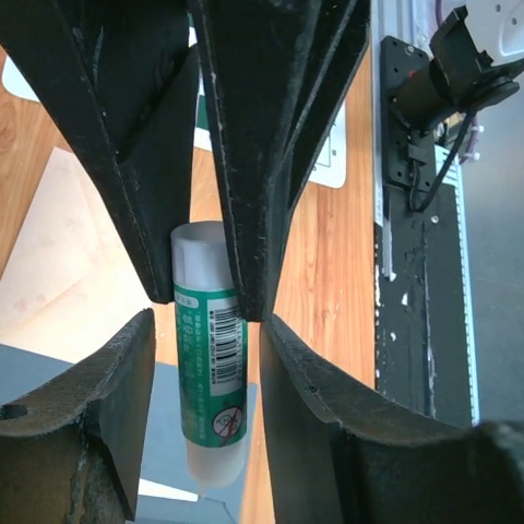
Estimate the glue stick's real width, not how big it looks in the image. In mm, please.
17 millimetres.

